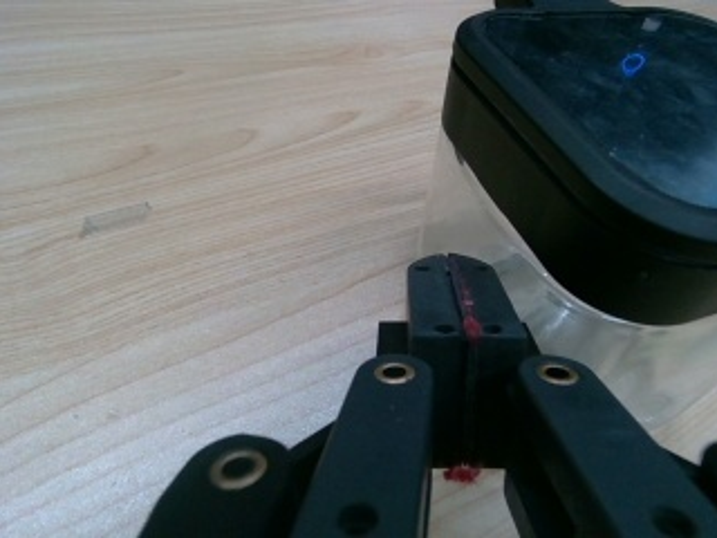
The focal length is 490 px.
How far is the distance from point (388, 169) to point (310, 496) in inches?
6.73

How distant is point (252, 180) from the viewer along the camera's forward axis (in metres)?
0.197

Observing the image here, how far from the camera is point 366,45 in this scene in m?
0.286

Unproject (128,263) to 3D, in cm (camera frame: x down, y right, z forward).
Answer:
(-0.2, -7.4, 16.5)

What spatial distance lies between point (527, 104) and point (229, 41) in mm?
244

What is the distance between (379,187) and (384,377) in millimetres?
137

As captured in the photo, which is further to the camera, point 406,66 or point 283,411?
point 406,66

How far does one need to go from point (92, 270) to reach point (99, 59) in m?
0.145

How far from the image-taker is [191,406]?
13.3cm

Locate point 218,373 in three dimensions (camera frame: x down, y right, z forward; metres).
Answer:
(0.029, -0.039, 0.140)

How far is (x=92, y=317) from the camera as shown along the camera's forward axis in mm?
150

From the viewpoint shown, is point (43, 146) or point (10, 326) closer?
point (10, 326)

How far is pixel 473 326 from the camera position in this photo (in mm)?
81

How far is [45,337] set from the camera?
0.145 m

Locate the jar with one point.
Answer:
[650,124]

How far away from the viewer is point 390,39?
0.967 feet

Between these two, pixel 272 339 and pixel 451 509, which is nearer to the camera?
pixel 451 509

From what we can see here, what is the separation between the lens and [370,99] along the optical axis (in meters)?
0.245
